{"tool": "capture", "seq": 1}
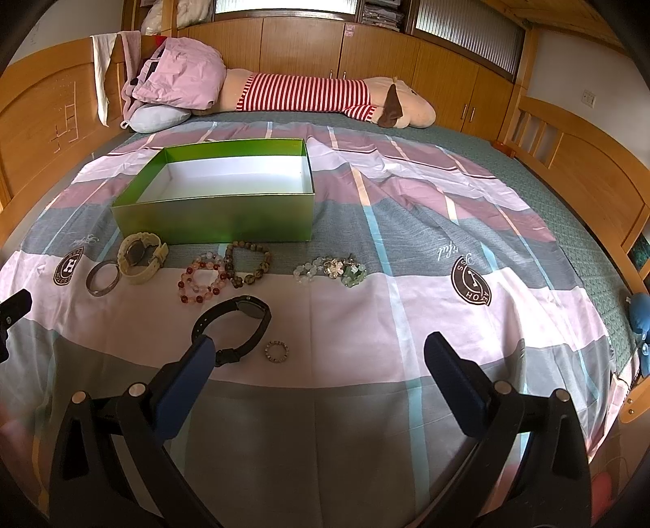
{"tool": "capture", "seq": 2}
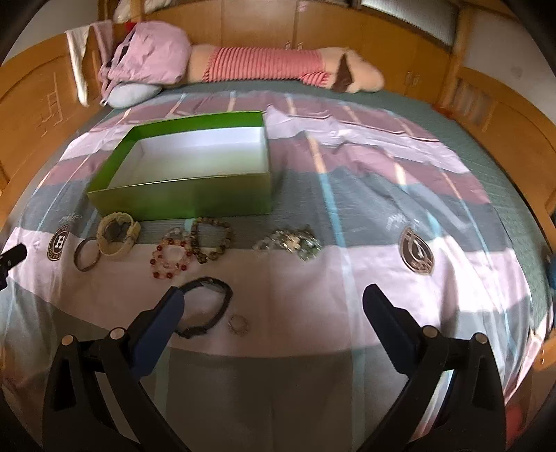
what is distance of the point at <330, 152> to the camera 14.8 inches
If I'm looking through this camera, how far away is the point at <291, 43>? 32.4 inches
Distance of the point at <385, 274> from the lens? 9.8 inches
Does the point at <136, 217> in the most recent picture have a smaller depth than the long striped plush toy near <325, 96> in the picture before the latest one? Yes
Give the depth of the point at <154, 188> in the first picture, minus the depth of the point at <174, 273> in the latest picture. 4.5 inches
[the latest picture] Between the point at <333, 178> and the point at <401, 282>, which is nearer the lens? The point at <401, 282>
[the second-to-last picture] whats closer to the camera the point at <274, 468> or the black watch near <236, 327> The point at <274, 468>
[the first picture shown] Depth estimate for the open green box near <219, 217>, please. 10.9 inches
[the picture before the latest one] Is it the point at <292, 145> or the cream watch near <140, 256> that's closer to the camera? The cream watch near <140, 256>
